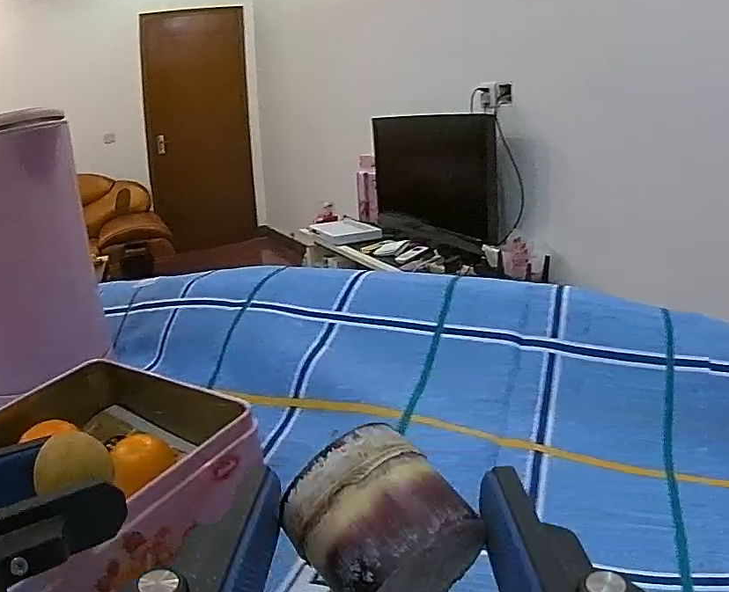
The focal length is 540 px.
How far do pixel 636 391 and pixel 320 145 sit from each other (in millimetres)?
3088

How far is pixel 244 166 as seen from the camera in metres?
4.38

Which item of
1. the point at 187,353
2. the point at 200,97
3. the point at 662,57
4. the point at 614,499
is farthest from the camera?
the point at 200,97

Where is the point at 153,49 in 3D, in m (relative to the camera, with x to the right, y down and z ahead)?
(-1.695, -2.015, 3.817)

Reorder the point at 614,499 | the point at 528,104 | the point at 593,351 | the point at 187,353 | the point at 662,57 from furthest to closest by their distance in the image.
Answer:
the point at 528,104, the point at 662,57, the point at 187,353, the point at 593,351, the point at 614,499

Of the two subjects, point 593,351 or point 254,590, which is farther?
point 593,351

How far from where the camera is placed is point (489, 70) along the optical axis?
5.795 ft

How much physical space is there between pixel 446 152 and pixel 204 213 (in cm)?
294.7

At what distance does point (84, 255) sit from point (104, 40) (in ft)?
13.86

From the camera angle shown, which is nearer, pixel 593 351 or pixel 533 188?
pixel 593 351

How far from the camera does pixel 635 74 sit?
4.077 feet

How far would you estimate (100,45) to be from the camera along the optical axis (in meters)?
3.62

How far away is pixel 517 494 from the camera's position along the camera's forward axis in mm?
100

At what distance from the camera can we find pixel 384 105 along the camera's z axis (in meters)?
2.45

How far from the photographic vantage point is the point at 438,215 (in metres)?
2.00

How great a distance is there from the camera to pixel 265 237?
4.55m

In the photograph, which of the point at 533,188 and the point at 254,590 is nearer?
the point at 254,590

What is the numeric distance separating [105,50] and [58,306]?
13.900 feet

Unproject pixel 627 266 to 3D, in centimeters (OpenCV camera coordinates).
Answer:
(73.9, -9.5, 140.1)

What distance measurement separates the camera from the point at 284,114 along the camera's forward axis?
145.89 inches

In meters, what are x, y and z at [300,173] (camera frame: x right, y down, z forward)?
(-0.430, -0.828, 3.579)

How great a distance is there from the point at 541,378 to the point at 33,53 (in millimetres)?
4550

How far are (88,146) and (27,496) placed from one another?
4372 millimetres
